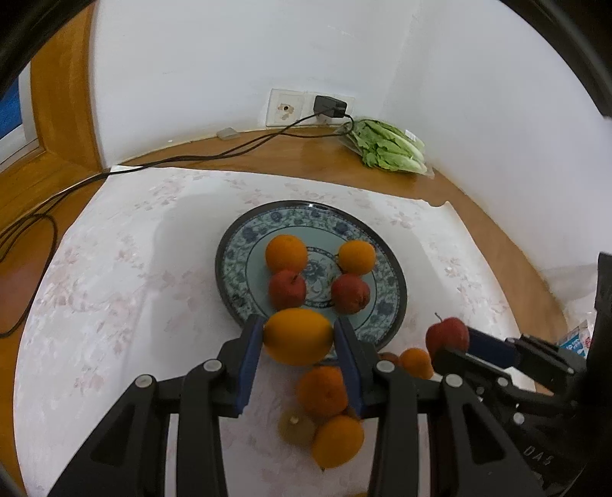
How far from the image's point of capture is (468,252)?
30.2 centimetres

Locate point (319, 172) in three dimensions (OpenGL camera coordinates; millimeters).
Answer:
(38, 142, -360)

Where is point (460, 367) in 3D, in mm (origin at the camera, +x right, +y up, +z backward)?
(93, -60, -98)

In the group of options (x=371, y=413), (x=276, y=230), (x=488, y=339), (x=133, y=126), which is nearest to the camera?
(x=371, y=413)

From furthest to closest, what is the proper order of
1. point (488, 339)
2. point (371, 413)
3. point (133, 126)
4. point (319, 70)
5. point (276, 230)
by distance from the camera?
point (319, 70)
point (133, 126)
point (276, 230)
point (488, 339)
point (371, 413)

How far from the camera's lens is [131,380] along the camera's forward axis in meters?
0.120

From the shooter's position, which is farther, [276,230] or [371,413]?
[276,230]

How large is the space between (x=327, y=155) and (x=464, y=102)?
0.453 metres

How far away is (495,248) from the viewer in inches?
14.76

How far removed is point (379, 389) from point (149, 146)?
439mm

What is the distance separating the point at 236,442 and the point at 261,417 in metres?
0.026

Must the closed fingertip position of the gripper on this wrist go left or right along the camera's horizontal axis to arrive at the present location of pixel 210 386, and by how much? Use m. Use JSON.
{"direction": "left", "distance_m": 0.029}

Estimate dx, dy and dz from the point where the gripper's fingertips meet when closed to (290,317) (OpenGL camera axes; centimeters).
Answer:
(-0.3, 0.6, 1.3)

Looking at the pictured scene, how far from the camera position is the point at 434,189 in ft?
1.484

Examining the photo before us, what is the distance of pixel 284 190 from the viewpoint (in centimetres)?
30.3

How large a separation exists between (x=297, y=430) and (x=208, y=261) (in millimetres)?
156

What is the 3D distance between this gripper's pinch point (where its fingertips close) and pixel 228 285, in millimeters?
71

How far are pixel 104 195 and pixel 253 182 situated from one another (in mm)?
212

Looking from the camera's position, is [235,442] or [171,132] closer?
[235,442]

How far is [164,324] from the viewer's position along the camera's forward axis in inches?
6.10

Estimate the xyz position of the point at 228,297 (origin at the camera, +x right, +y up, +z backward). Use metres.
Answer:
(-0.049, -0.027, -0.167)

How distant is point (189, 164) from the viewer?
308mm

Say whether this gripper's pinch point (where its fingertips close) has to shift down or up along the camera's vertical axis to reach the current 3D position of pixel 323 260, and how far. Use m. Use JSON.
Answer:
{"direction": "up", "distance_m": 0.035}

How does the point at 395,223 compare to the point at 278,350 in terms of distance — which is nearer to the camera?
the point at 278,350

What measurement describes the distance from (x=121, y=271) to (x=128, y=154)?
0.827 feet

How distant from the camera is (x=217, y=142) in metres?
0.371

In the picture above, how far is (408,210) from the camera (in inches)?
13.22
